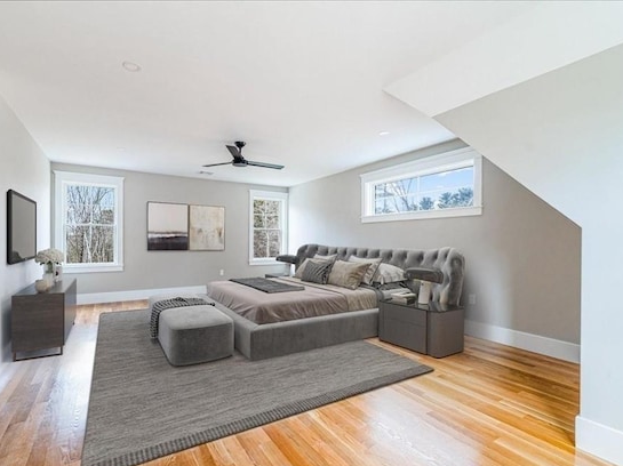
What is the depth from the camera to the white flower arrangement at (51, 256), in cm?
366.3
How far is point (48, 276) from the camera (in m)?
3.689
